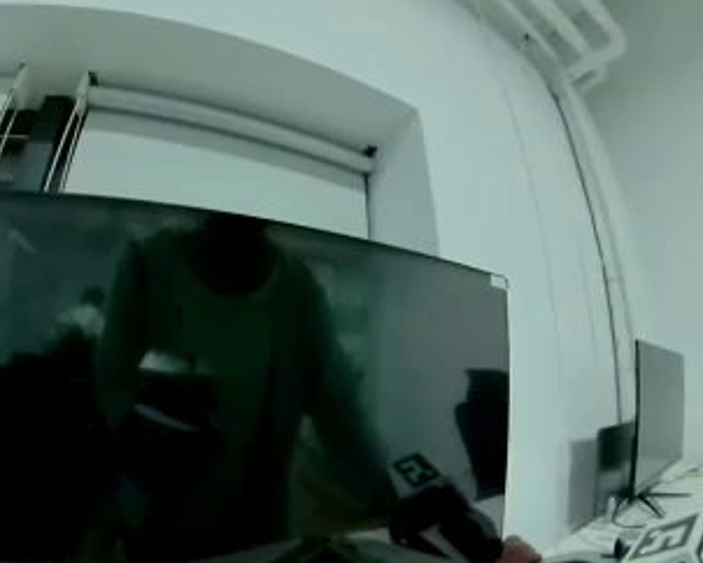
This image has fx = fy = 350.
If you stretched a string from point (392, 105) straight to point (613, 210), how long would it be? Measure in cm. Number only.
127.3

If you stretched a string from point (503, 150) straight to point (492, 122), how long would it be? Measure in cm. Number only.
10.4

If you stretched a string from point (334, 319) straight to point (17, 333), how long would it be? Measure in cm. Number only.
19.1

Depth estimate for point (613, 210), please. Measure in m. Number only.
1.471

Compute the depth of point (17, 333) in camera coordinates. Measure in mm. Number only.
141

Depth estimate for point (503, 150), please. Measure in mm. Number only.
1100

